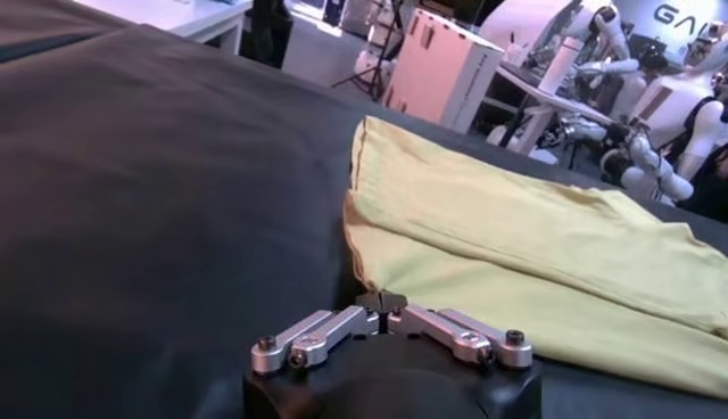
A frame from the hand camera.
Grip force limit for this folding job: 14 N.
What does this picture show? A robot gripper is at the edge of a folded yellow cloth on a black-covered surface, with a white box, tables and white robots in the background.
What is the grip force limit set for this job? The grip force limit is 14 N.
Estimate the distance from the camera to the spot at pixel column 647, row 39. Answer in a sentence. Judging by eye, the spot at pixel column 647, row 39 is 6841 mm from the camera.
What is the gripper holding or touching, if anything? The gripper's tips are at the near corner of the yellow cloth and appear to be touching or pinching it.
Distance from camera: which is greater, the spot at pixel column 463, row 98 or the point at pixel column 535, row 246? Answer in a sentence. Of the spot at pixel column 463, row 98 and the point at pixel column 535, row 246, the one farther from the camera is the spot at pixel column 463, row 98.
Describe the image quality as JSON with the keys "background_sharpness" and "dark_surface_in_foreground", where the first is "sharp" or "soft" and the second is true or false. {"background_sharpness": "soft", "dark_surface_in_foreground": true}
